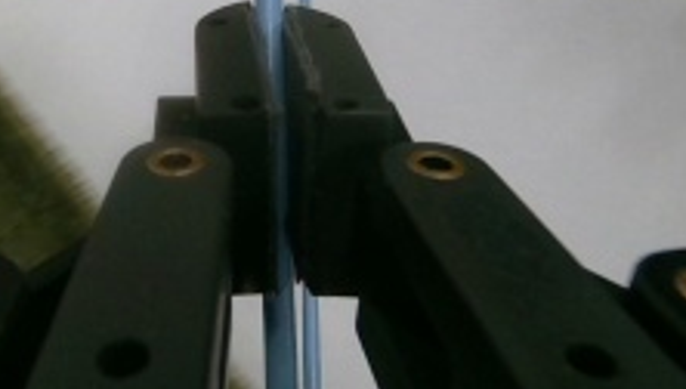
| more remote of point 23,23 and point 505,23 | point 505,23 |
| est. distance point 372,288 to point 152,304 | 3.7 cm |
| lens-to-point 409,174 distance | 8.1 cm |
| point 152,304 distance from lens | 5.9 cm |
